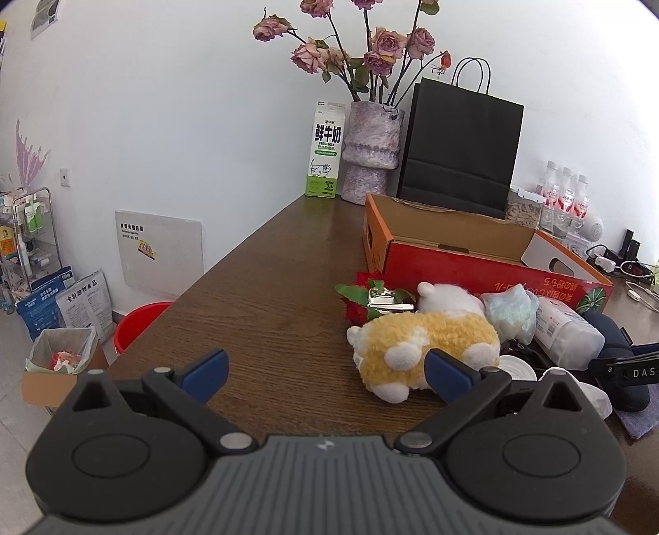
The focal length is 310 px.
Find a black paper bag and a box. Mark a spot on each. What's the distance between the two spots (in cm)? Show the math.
Black paper bag: at (463, 134), depth ≈ 58.3 cm
Box: at (330, 114), depth ≈ 63.1 cm
Offset across the image ≈ 29.9 cm
Depth offset = 63.1 - 58.3 = 4.8 cm
Distance = √(offset across the image² + depth offset²) = √(29.9² + 4.8²) = 30.3 cm
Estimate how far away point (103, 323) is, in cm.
110.3
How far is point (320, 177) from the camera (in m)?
0.693
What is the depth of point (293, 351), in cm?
23.0
